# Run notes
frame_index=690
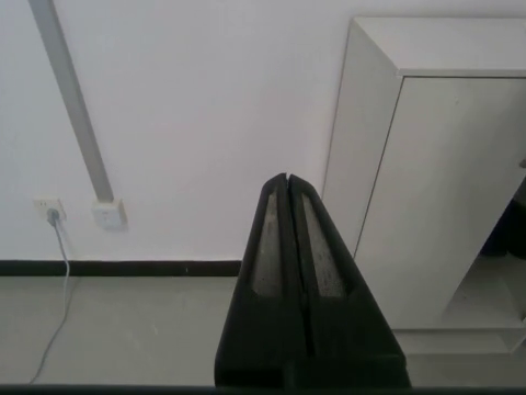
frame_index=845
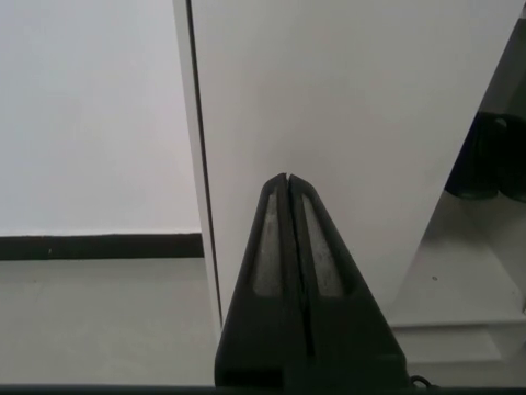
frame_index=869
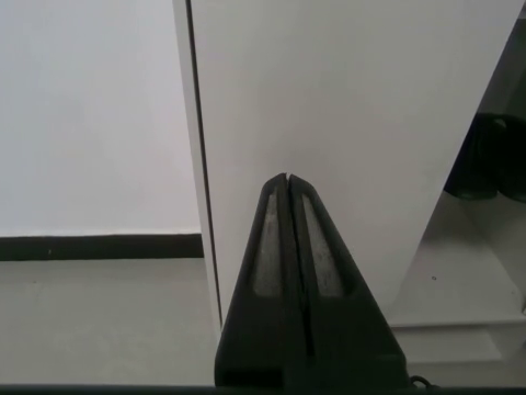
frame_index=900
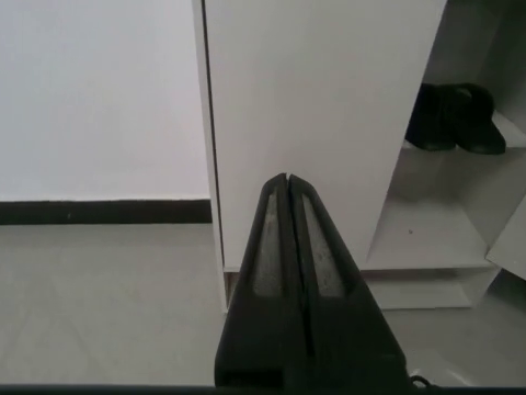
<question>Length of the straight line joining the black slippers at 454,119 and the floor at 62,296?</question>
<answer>The estimated distance from the floor at 62,296 to the black slippers at 454,119 is 73.5 cm.</answer>
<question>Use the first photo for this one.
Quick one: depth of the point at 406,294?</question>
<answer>The z-distance from the camera to the point at 406,294 is 71.5 cm.</answer>
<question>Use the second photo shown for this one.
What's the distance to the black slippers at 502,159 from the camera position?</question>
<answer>Along the camera's viewing axis, the black slippers at 502,159 is 43.5 cm out.</answer>
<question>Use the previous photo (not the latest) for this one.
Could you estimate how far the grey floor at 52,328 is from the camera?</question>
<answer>The grey floor at 52,328 has a depth from the camera of 60.5 cm.</answer>
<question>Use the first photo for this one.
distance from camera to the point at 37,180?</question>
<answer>In camera coordinates, the point at 37,180 has a depth of 80.6 cm.</answer>
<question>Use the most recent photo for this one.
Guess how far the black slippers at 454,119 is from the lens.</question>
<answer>The black slippers at 454,119 is at a depth of 52.6 cm.</answer>
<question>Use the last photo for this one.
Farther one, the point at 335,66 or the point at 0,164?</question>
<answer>Out of the point at 335,66 and the point at 0,164, the one further from the camera is the point at 0,164.</answer>
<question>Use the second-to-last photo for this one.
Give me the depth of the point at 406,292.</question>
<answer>Measured from the camera, the point at 406,292 is 53.3 cm away.</answer>
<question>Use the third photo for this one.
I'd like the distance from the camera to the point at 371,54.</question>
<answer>The distance between the lens and the point at 371,54 is 25.2 cm.</answer>
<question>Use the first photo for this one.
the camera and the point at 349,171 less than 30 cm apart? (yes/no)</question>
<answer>no</answer>
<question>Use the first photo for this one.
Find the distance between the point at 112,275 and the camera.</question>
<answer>Along the camera's viewing axis, the point at 112,275 is 100.2 cm out.</answer>
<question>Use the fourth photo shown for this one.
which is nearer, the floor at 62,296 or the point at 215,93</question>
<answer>Between the point at 215,93 and the floor at 62,296, the nearer to the camera turns out to be the point at 215,93.</answer>
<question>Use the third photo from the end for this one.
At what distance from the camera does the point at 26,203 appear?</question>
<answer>Seen from the camera, the point at 26,203 lies at a depth of 63.2 cm.</answer>
